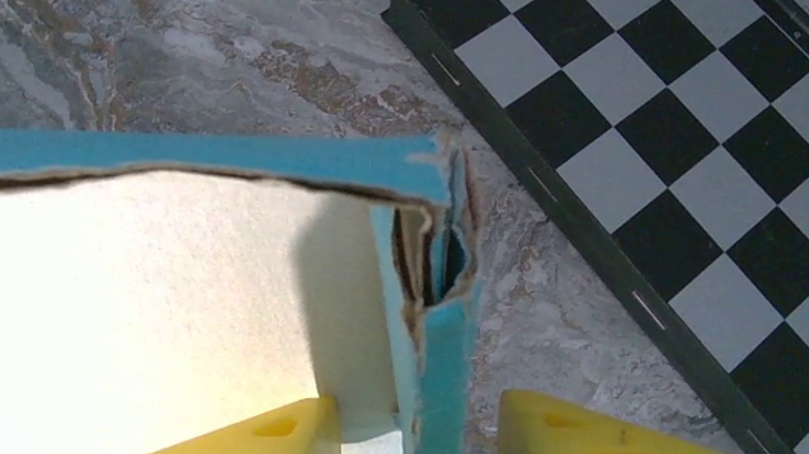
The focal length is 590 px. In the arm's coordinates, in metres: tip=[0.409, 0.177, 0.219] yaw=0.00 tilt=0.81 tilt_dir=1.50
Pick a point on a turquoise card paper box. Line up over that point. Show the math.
Turquoise card paper box: pixel (145, 290)
Where the gripper would land: (420, 422)
Offset right in the picture: about -0.039 m
Offset up in the picture: about 0.017 m
Picture right, in the arm's axes = (cos(yaw), sin(yaw)) = (cos(0.00), sin(0.00)) = (1.000, 0.000)
Picture up, in the arm's axes = (-sin(yaw), cos(yaw)) = (0.000, 1.000)
Move = offset right * picture right + offset up * picture up = -0.039 * (1.000, 0.000) + 0.017 * (0.000, 1.000) = (-0.039, 0.017) m
New position = tip + move = (0.409, 0.177) + (-0.039, 0.017) = (0.370, 0.194) m
Length of the move = sqrt((-0.039)^2 + 0.017^2) = 0.043 m
Lined up before moving (within 0.02 m)? 0.043 >= 0.02, so no
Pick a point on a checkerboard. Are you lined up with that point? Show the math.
Checkerboard: pixel (702, 139)
Where the gripper would land: (420, 422)
Offset right in the picture: about 0.157 m
Offset up in the picture: about 0.131 m
Picture right, in the arm's axes = (cos(yaw), sin(yaw)) = (cos(0.00), sin(0.00)) = (1.000, 0.000)
Picture up, in the arm's axes = (-sin(yaw), cos(yaw)) = (0.000, 1.000)
Move = offset right * picture right + offset up * picture up = 0.157 * (1.000, 0.000) + 0.131 * (0.000, 1.000) = (0.157, 0.131) m
New position = tip + move = (0.409, 0.177) + (0.157, 0.131) = (0.566, 0.308) m
Length of the move = sqrt(0.157^2 + 0.131^2) = 0.204 m
Lined up (within 0.02 m)? 0.204 >= 0.02, so no
